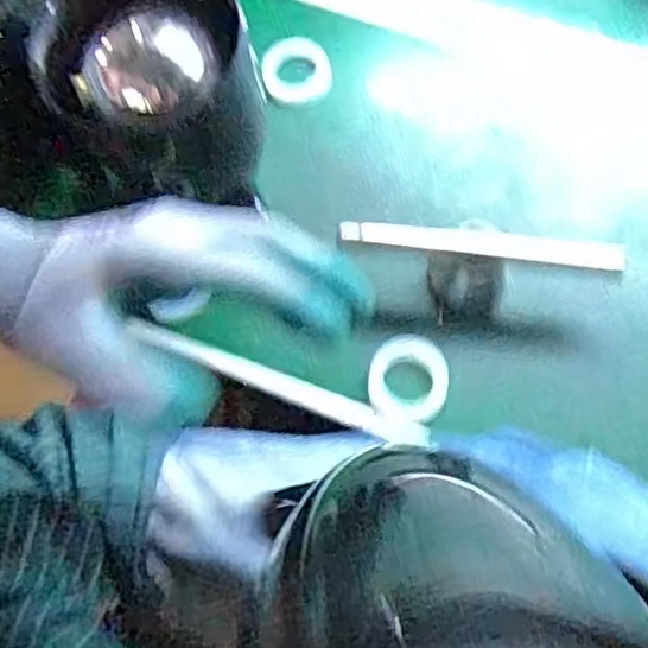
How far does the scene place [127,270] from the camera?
1.045 ft

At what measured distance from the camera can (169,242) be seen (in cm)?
32.1

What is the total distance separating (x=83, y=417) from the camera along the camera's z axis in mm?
535

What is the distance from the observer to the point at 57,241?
0.34 metres

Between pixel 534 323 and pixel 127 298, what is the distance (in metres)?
0.34

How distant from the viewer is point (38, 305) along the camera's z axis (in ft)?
1.06

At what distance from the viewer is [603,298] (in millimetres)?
528

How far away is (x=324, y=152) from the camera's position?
2.031 ft

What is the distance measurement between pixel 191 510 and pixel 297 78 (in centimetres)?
35.4

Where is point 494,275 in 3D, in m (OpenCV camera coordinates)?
(0.123, -0.036, 0.524)

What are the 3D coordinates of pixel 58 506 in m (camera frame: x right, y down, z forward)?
(-0.157, 0.105, 0.470)

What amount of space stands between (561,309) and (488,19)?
28.6cm

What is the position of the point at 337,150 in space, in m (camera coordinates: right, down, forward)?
(0.012, -0.151, 0.619)

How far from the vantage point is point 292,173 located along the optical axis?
2.040ft

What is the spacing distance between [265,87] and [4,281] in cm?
34.1

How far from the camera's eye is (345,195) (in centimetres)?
62.7
